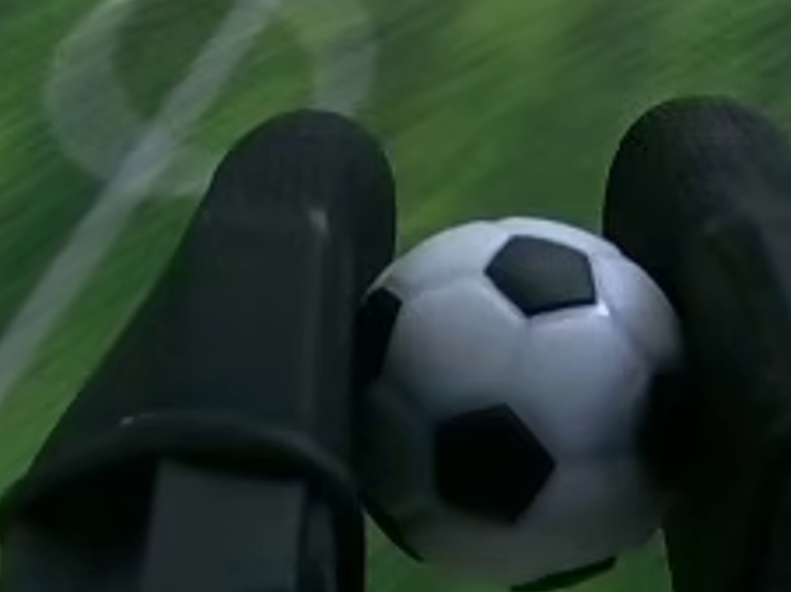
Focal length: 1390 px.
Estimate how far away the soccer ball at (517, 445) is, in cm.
7.9
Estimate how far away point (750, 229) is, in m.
0.077
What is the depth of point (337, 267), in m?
0.075
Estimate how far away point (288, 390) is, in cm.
6.4
